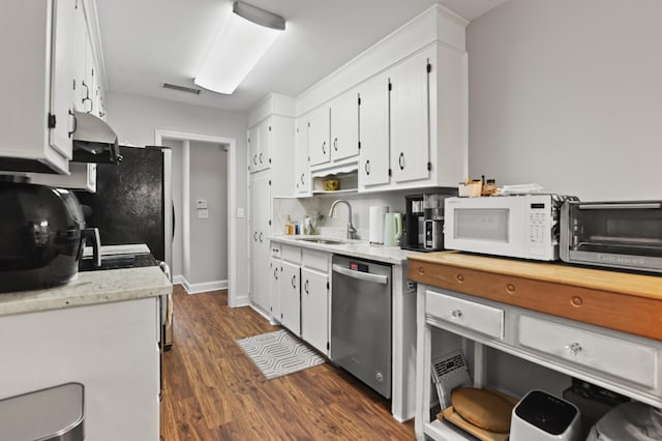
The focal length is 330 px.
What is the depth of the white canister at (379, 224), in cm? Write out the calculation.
Edges: (378, 205), (375, 244)
Physical size ≈ 32.6 cm
Apparent size = √((378 − 375)² + (244 − 205)²) = 39 px
Distance = focal length × physical size / apparent size = 330 × 32.6 / 39 = 275.8 cm
